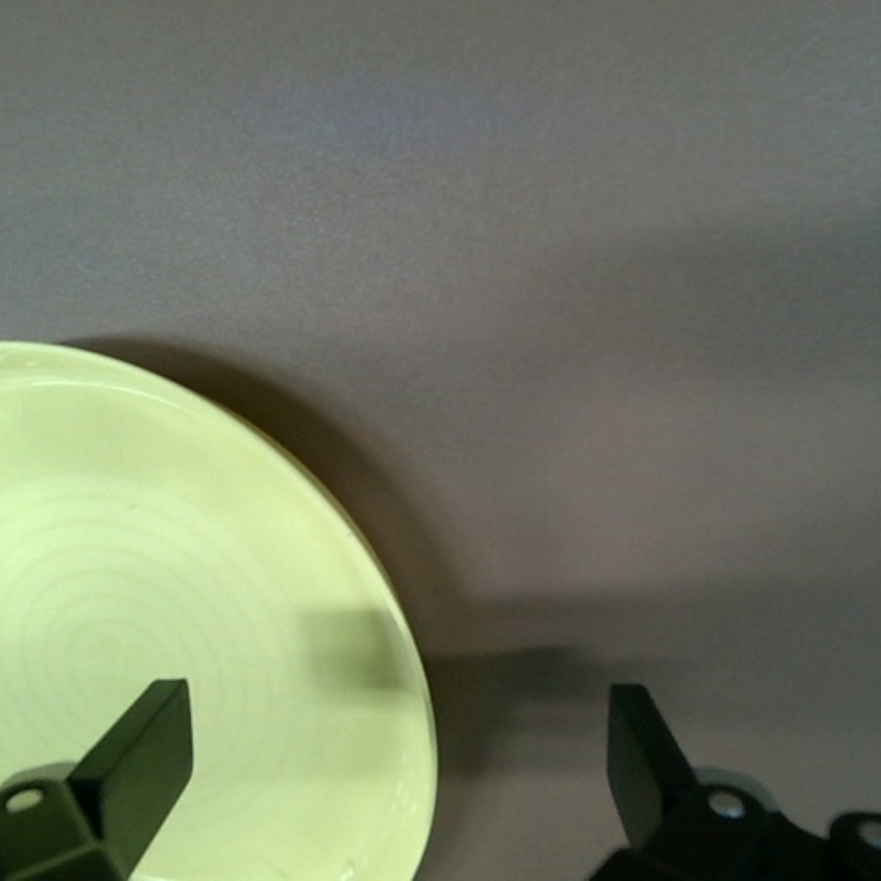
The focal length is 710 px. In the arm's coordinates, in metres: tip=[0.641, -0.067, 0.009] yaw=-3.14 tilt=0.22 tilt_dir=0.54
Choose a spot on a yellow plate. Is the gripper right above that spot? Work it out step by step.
Yellow plate: pixel (83, 606)
Spot straight below the gripper: (409, 696)
Offset right in the picture: about -0.089 m
Offset up in the picture: about 0.013 m
Picture right, in the arm's axes = (cos(yaw), sin(yaw)) = (cos(-3.14), sin(-3.14)) = (-1.000, -0.002)
Picture up, in the arm's axes = (-sin(yaw), cos(yaw)) = (0.002, -1.000)
Move = offset right * picture right + offset up * picture up = -0.089 * (-1.000, -0.002) + 0.013 * (0.002, -1.000) = (0.089, -0.013) m
Goal = tip + move = (0.641, -0.067) + (0.089, -0.013) = (0.730, -0.080) m
Distance to move = sqrt(0.089^2 + (-0.013)^2) = 0.090 m
Lined up (within 0.02 m)? 0.090 >= 0.02, so no
